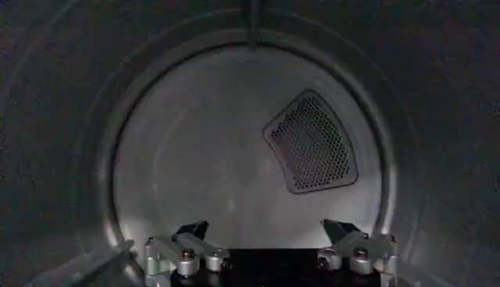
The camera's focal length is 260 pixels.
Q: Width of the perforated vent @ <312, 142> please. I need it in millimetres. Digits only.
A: 149
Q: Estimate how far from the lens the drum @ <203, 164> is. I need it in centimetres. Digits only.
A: 54.5
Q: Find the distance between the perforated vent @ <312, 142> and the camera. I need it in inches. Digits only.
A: 21.0
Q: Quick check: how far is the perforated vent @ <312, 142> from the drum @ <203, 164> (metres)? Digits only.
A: 0.233
